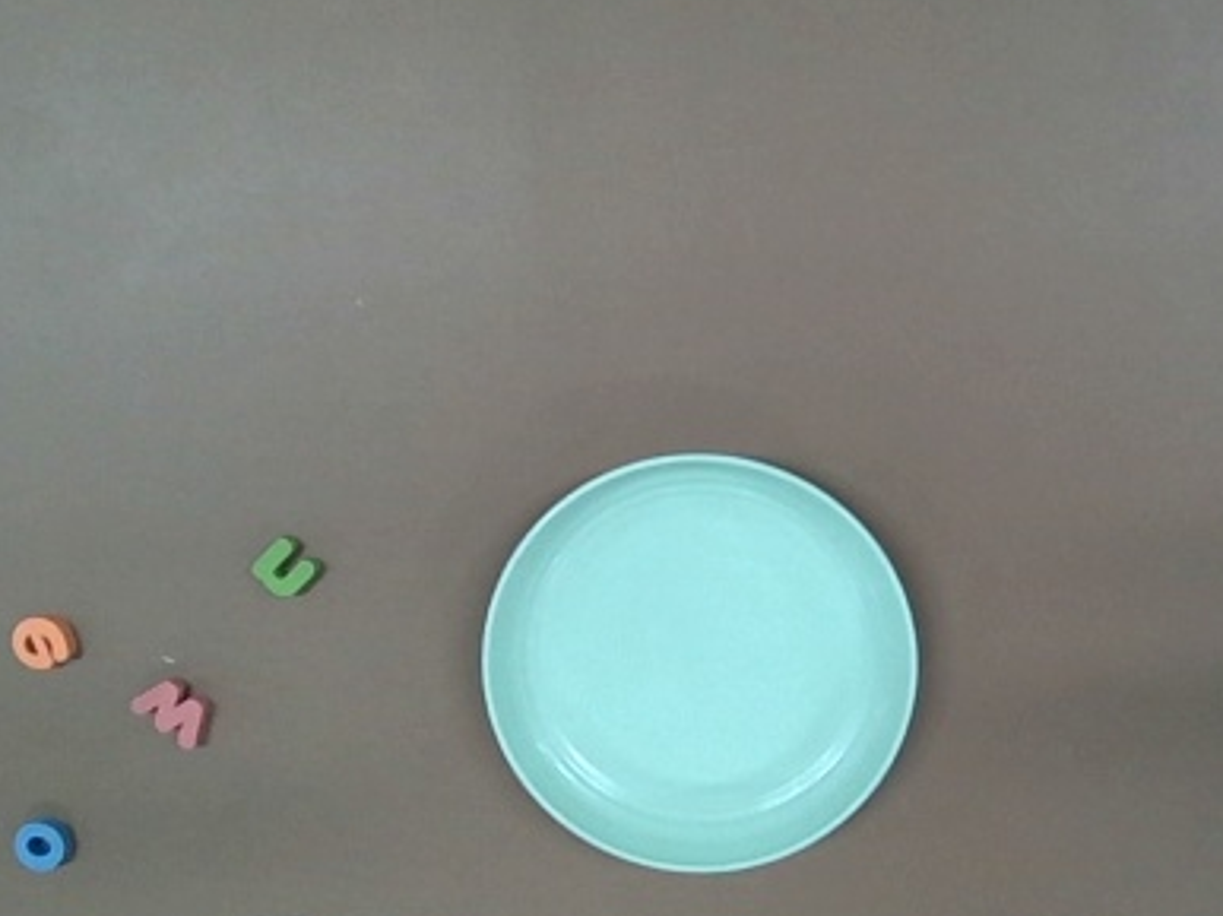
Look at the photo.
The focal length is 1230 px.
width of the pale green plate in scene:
20 centimetres
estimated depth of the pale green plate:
58 centimetres
